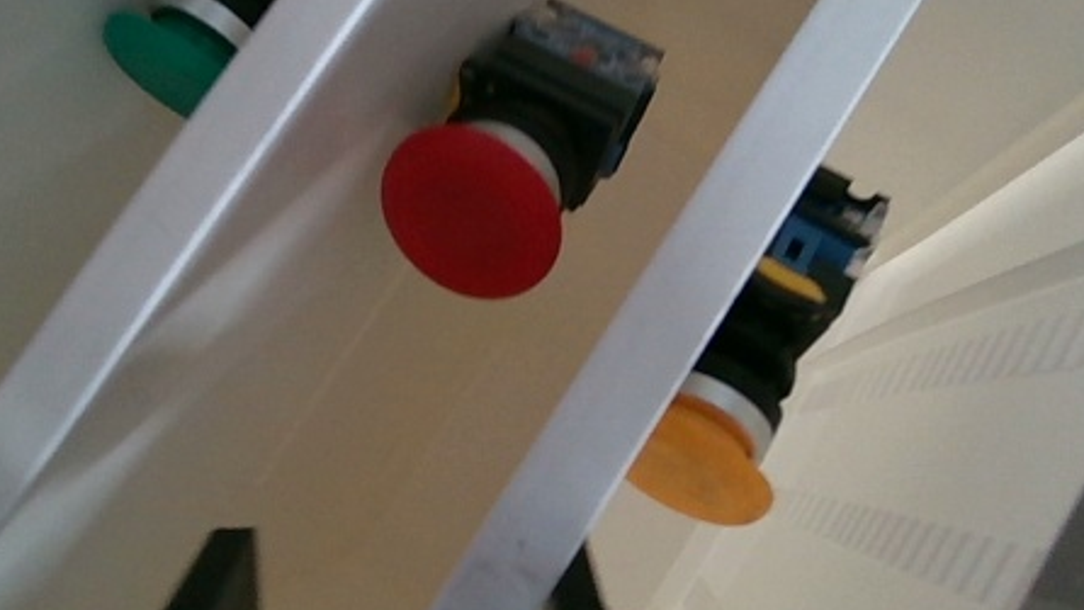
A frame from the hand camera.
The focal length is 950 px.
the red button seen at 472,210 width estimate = 3.9 cm
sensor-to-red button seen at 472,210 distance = 18.3 cm
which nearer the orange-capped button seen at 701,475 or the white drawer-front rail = the white drawer-front rail
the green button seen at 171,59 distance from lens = 20.4 cm
